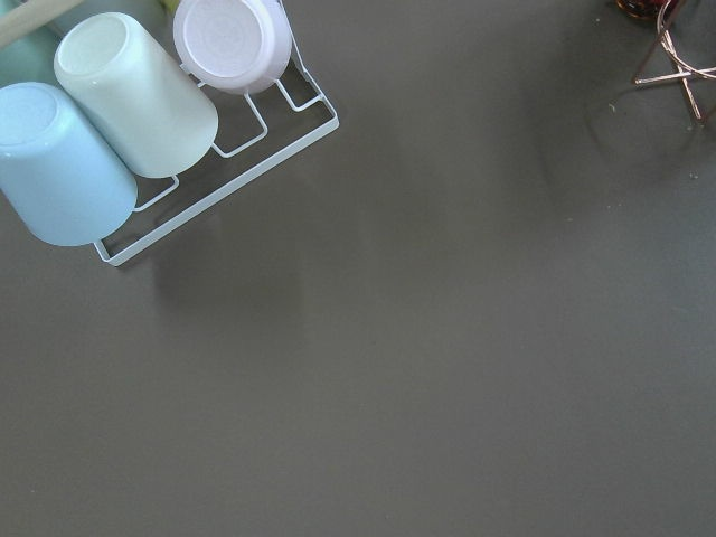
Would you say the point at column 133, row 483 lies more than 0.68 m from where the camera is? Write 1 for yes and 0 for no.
0
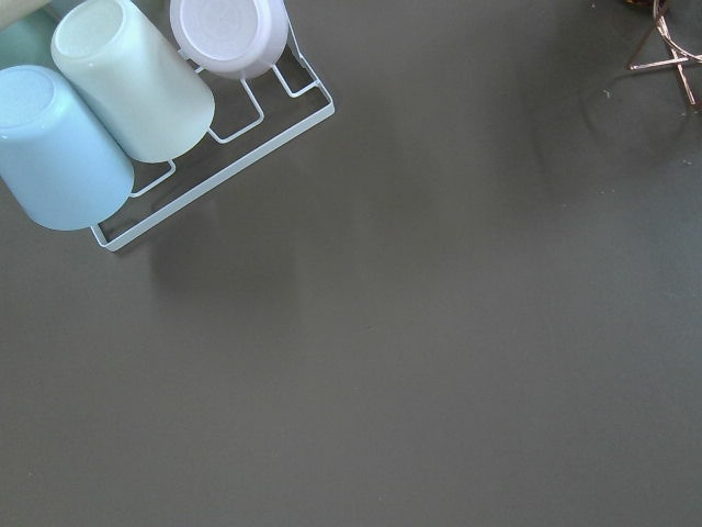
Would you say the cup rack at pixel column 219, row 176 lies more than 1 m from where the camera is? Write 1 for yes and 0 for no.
0
